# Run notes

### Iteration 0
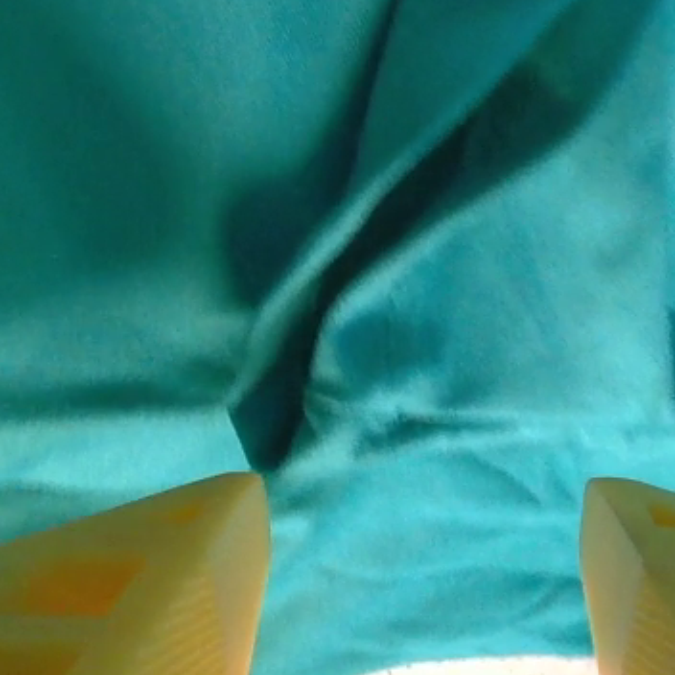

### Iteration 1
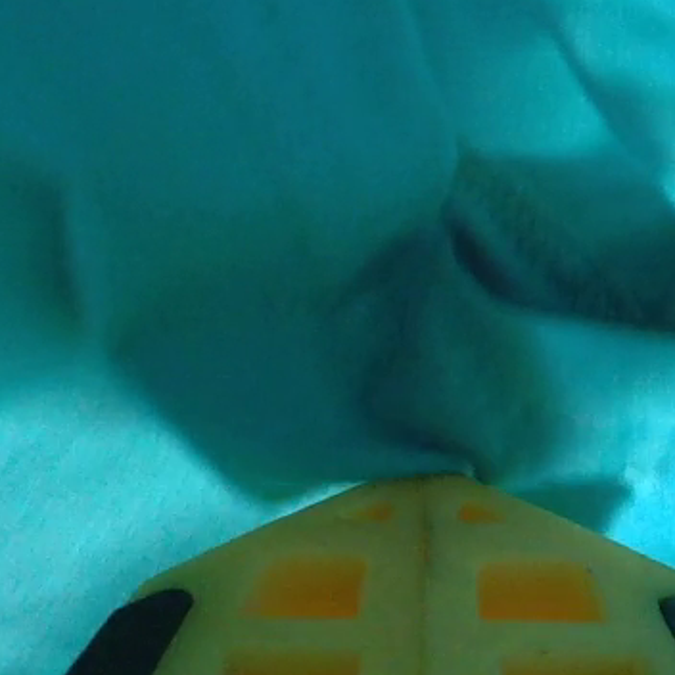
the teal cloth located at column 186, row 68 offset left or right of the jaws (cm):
2.4 left
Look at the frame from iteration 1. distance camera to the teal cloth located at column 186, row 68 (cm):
7.3
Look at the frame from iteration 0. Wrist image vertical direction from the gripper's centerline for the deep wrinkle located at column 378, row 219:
up
